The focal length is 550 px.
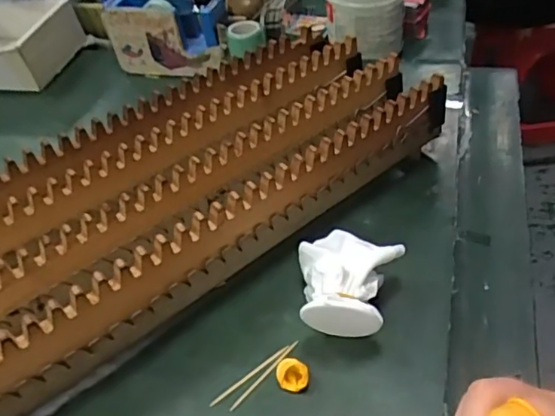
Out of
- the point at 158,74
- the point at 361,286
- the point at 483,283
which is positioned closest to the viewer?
the point at 361,286

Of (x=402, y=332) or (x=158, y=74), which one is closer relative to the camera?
(x=402, y=332)

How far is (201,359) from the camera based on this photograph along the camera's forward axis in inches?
15.22

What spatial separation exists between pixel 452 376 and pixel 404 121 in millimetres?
213

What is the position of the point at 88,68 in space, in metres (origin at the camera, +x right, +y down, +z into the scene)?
(-0.230, -0.174, 0.724)

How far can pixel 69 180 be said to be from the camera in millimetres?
435

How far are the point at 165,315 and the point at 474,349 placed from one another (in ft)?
0.701

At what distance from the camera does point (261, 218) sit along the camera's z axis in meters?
0.412

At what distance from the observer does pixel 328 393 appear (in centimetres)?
35.7

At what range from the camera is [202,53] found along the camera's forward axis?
24.92 inches

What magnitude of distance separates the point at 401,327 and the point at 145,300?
0.569ft

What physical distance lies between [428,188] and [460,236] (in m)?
0.057

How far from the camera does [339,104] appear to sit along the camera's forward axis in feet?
1.582

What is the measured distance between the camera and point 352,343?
380mm

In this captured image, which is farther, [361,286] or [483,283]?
[483,283]

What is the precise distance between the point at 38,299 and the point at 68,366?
0.057m

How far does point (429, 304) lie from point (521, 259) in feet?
0.292

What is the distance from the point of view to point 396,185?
1.599 ft

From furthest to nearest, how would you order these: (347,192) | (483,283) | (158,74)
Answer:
1. (158,74)
2. (347,192)
3. (483,283)

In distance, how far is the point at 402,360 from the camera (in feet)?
1.207

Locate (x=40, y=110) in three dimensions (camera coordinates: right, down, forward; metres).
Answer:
(-0.255, -0.107, 0.648)

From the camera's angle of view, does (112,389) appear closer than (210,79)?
Yes

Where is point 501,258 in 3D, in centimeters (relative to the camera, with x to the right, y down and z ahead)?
(18.0, 4.1, 42.5)
